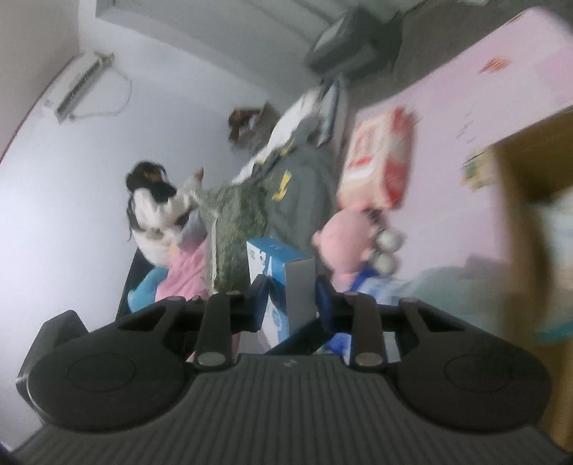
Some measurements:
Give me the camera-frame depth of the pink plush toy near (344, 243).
approximately 0.391 meters
